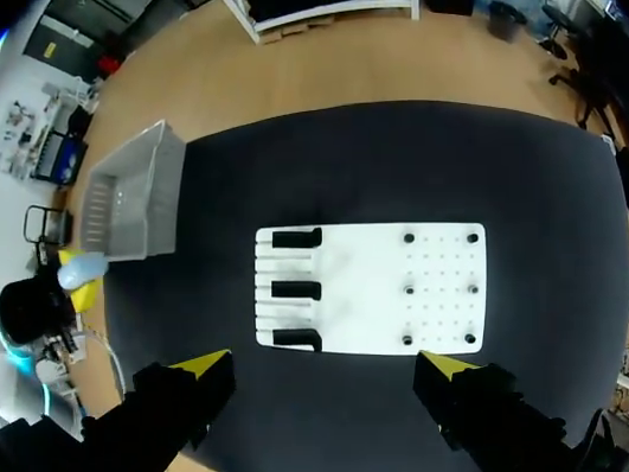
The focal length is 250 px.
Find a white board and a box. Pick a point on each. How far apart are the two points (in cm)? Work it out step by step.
White board: at (376, 294), depth ≈ 29.5 cm
Box: at (132, 205), depth ≈ 41.7 cm
Gap in the image plane ≈ 53.3 cm
Depth gap = 41.7 - 29.5 = 12.2 cm
Distance = sqrt(gap in the image plane^2 + depth gap^2) = sqrt(53.3^2 + 12.2^2) = 54.7 cm
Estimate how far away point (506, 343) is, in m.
0.261
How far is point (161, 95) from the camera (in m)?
1.446
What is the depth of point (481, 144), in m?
0.272
